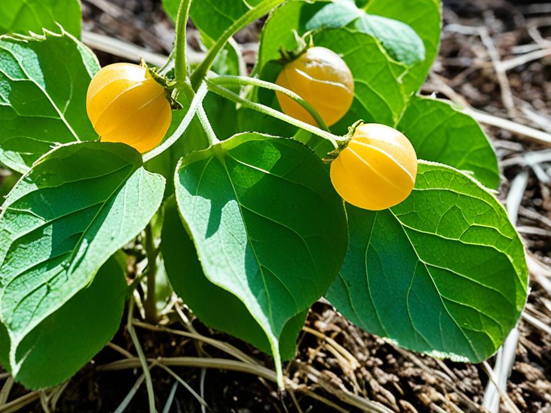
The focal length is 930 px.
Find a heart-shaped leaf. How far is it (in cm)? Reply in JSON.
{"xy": [264, 224], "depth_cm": 20.9}
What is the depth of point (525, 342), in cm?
30.5
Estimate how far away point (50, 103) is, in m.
0.240
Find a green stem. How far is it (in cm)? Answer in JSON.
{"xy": [277, 115], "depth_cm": 21.1}
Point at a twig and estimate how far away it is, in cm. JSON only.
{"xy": [141, 358], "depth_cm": 26.7}
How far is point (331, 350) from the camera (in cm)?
28.6
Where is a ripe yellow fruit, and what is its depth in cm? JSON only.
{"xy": [128, 106], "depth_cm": 20.9}
